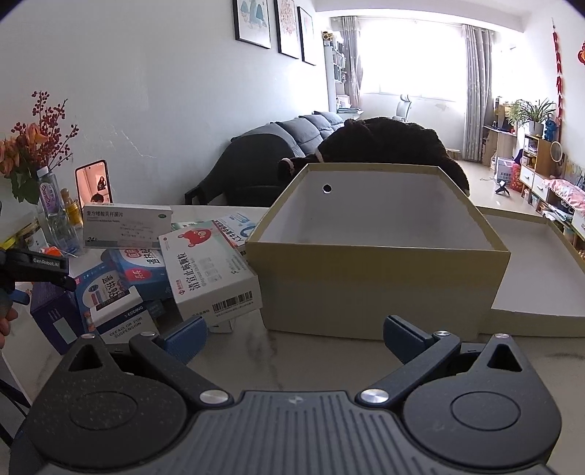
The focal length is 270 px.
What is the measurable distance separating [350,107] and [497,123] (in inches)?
100.59

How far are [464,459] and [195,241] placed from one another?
29.7 cm

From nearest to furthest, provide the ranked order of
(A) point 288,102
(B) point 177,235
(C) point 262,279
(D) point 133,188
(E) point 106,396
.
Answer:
(E) point 106,396, (C) point 262,279, (B) point 177,235, (D) point 133,188, (A) point 288,102

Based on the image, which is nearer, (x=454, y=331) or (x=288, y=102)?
(x=454, y=331)

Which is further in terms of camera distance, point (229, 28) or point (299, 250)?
point (229, 28)

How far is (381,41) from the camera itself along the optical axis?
3.25 m

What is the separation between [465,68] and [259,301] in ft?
16.07

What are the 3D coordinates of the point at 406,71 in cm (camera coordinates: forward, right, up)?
(339.5, 178.1, 291.7)

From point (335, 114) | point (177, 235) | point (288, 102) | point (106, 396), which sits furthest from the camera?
point (335, 114)

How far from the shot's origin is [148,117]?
2.791ft

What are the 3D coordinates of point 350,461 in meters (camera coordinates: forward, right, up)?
(0.037, 0.010, -0.036)

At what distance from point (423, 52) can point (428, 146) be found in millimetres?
3877

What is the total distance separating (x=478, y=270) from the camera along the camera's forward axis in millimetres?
198

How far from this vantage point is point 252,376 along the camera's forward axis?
24.9 cm

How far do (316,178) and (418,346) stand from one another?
42.6cm

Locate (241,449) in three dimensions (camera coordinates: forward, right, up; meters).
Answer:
(0.040, -0.010, -0.036)

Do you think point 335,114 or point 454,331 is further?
point 335,114

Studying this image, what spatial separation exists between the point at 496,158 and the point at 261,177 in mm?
3553

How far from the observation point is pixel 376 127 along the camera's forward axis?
0.96 m

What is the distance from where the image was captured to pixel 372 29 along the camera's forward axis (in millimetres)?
3171

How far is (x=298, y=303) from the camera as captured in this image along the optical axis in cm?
26.8

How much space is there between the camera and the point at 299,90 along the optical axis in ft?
7.82

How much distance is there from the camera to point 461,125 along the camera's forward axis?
351.9cm
